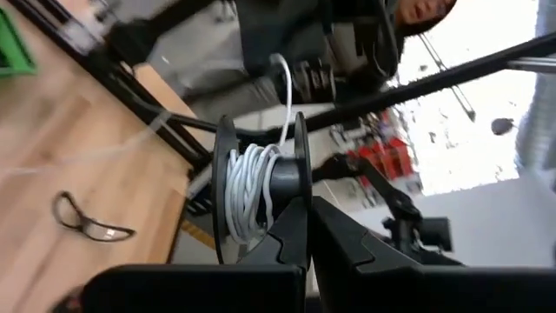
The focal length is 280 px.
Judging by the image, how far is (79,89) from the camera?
0.580 meters

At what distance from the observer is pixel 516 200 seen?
2.916 m

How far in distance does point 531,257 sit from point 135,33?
3483mm

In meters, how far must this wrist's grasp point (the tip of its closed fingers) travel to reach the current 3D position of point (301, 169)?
0.015

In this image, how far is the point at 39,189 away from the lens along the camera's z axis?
467mm

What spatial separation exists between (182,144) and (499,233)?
329.8 centimetres

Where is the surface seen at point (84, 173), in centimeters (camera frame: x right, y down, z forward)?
(-38.1, 2.9, 54.4)

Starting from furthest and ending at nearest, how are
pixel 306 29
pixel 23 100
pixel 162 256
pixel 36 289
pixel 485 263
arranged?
pixel 485 263 > pixel 162 256 > pixel 23 100 > pixel 36 289 > pixel 306 29

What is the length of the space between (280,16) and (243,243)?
0.160 m

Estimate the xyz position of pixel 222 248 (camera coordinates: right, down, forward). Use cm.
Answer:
(-2.2, 3.5, 10.9)

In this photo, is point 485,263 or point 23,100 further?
point 485,263

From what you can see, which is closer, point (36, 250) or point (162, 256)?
point (36, 250)

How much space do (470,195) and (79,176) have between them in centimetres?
370.5

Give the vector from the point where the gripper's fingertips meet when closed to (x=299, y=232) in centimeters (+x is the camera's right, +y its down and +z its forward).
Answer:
(-0.5, 0.0, -3.7)

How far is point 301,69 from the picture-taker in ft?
0.837

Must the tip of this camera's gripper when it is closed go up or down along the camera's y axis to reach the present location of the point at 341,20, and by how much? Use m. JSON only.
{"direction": "up", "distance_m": 0.137}

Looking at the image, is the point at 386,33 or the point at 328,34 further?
the point at 386,33

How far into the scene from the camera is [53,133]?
0.512 m

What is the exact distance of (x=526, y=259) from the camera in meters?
2.572

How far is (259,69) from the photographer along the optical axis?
19.0 cm

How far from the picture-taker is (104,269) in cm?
52.5

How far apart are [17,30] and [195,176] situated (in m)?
0.491

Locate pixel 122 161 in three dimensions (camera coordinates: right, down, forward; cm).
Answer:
(-35.2, 0.6, 62.8)

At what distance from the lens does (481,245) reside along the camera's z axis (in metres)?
2.822

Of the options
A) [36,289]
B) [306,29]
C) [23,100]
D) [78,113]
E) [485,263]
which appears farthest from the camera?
[485,263]

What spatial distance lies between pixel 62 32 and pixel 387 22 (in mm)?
637

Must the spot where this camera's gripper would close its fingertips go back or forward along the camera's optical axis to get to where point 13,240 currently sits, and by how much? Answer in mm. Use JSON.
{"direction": "forward", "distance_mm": 310}
